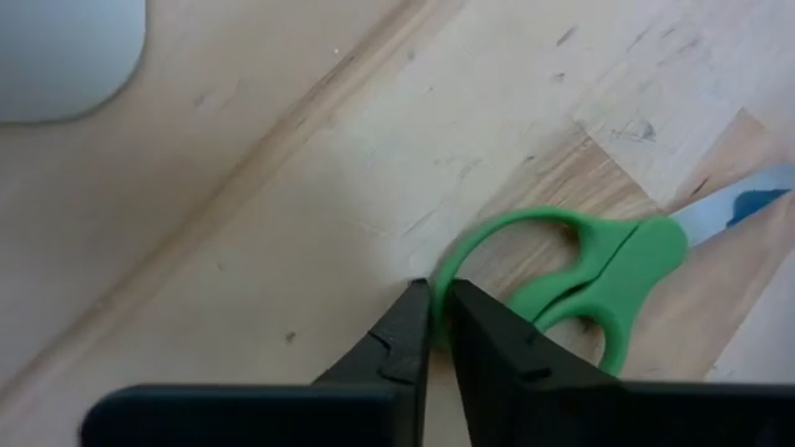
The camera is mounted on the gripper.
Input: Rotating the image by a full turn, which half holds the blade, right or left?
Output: right
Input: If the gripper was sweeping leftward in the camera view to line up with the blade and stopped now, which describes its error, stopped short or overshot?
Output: overshot
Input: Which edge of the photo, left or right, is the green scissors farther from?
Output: left
